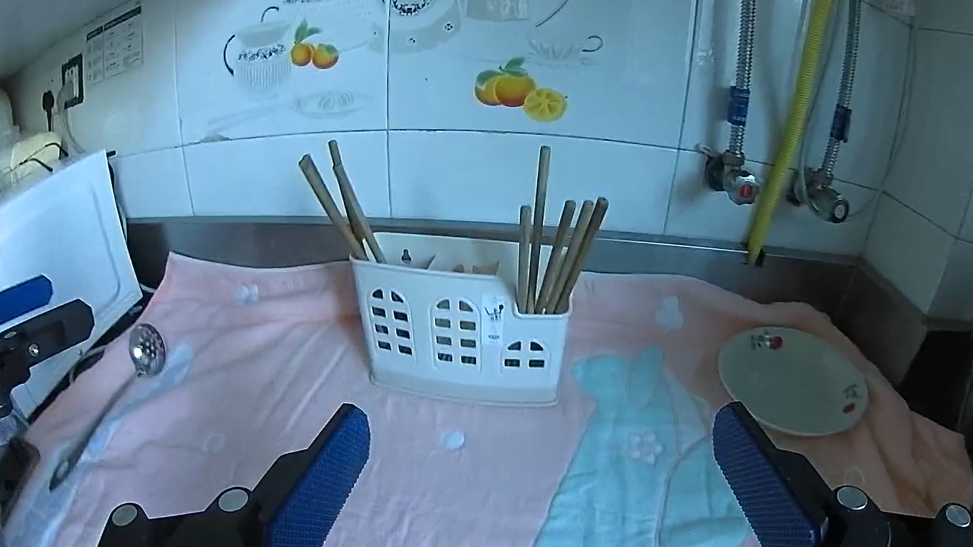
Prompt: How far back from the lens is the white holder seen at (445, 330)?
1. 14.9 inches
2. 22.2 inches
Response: 1. 14.9 inches

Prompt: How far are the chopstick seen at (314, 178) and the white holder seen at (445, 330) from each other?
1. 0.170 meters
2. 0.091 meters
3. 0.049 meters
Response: 1. 0.170 meters

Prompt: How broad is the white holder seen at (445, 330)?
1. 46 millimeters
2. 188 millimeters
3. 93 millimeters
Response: 2. 188 millimeters

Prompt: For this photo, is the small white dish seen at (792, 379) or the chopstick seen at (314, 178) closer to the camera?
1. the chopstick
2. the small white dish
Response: 1. the chopstick

